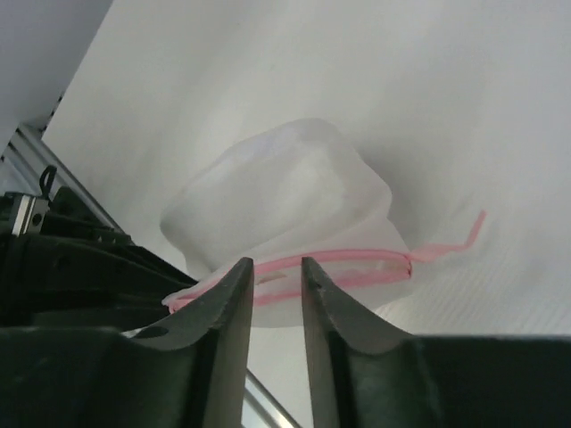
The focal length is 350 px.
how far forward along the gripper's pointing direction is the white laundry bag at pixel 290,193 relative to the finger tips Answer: The forward distance from the fingertips along the tool axis to the white laundry bag at pixel 290,193 is 0.074 metres.
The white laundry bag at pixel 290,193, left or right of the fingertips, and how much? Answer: The lateral shift required before the jaws line up with the white laundry bag at pixel 290,193 is 0.007 metres to the right.
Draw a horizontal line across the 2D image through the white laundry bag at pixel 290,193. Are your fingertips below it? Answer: Yes.
